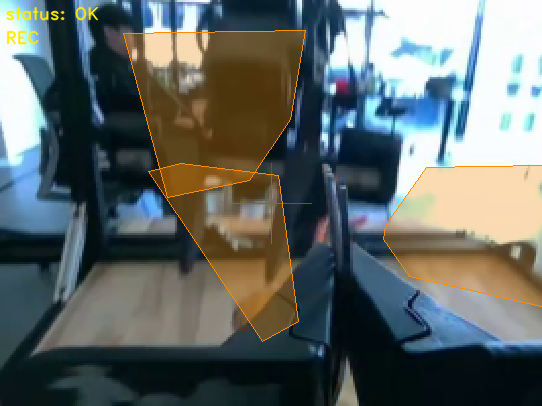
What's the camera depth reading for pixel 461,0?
3.85 meters
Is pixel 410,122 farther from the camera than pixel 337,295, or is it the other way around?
pixel 410,122
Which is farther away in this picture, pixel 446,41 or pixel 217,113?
pixel 446,41
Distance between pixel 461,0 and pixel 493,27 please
0.43 meters
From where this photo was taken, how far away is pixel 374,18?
4.03 meters
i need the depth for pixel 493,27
3.87 meters
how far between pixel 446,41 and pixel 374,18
0.78 meters
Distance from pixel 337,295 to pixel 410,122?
4.58 meters
